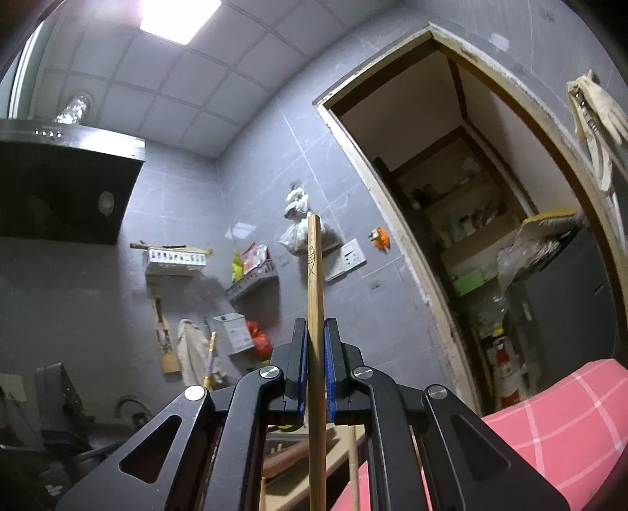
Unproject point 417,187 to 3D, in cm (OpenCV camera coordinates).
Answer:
(92.6, -65.8, 191.0)

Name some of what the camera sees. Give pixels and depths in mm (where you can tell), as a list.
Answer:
- doorway (471, 236): 1620 mm
- pink checked tablecloth (557, 429)
- range hood (67, 189)
- fish drawing (312, 258)

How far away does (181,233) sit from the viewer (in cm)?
101.1

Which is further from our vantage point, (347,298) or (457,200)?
(457,200)

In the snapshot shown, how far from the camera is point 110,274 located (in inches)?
26.03

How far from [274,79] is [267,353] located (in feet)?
4.657

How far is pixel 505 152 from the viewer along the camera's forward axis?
1130 mm

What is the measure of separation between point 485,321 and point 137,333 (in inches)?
83.06

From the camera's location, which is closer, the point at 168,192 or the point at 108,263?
the point at 108,263

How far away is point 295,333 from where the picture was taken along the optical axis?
103 mm

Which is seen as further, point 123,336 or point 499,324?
point 499,324

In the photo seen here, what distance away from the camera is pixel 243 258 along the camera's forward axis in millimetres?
1067

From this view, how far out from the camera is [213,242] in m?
1.138

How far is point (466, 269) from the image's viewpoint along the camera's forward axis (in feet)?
5.378

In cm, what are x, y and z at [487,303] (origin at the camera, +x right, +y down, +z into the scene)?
(133.4, 31.1, 145.6)

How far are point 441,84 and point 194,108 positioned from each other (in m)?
1.631

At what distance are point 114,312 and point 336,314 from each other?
808 millimetres

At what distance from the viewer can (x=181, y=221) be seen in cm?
104.1
